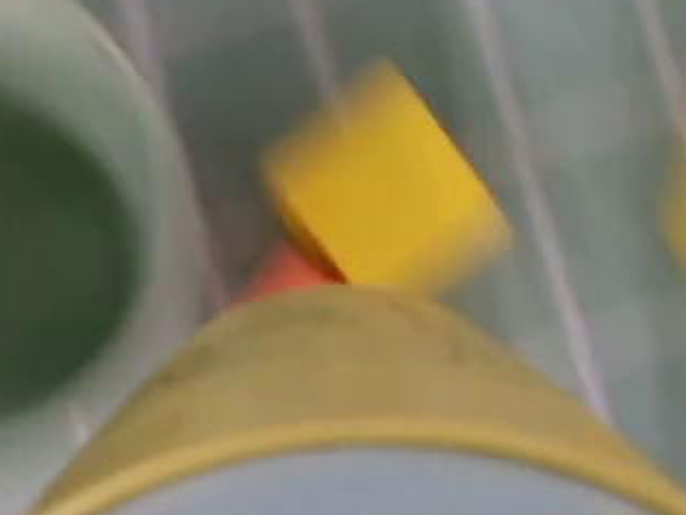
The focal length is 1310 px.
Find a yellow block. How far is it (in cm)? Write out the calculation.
Pixel: (372, 185)
Endpoints: (320, 117), (443, 285)
Size in the image = √((443 - 320)² + (285 - 117)²) = 208 px
True size ≈ 5.2 cm
Depth = focal length × true size / size in the image = 1310 × 5.2 / 208 = 32.8 cm
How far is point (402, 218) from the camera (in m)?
0.302
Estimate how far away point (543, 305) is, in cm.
32.7
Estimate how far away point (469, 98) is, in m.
0.327
